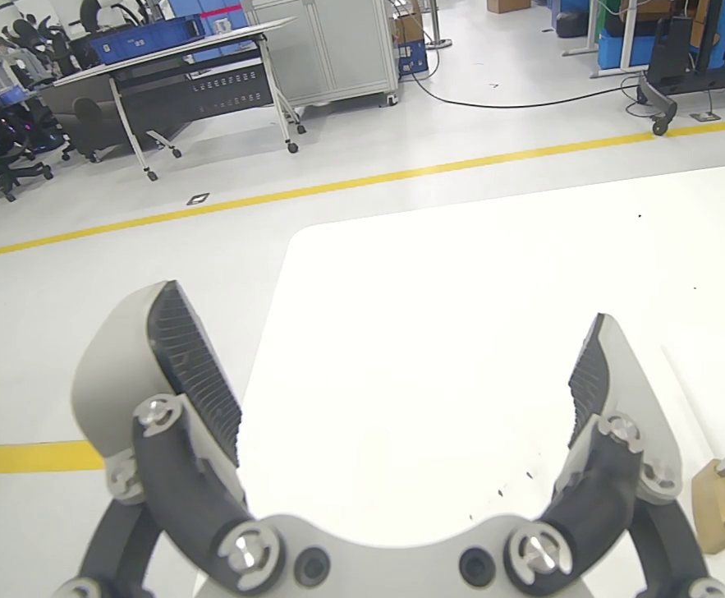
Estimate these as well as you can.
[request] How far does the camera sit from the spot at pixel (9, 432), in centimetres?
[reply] about 138 cm
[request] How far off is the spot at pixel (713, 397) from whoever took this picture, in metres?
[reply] about 0.25 m
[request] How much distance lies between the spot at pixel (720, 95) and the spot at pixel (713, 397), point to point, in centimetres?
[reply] about 274 cm
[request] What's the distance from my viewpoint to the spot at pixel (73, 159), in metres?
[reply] about 3.59 m
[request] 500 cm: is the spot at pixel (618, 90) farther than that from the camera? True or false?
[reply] false
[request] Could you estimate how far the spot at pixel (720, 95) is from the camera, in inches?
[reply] about 76 in
